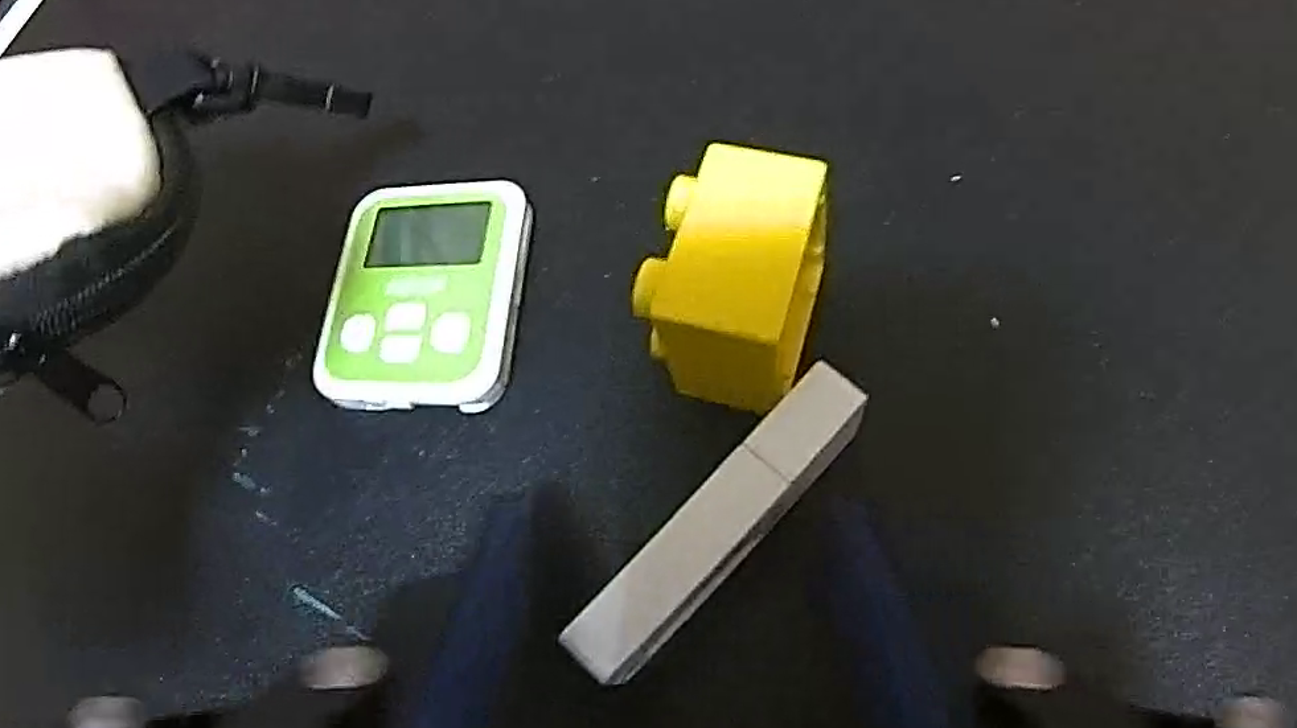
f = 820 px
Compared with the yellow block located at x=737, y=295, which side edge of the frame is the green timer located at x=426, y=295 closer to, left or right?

left

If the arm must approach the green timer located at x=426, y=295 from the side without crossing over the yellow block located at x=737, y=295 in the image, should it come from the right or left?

left

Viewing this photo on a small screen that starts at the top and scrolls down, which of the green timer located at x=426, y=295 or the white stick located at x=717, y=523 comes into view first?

the green timer

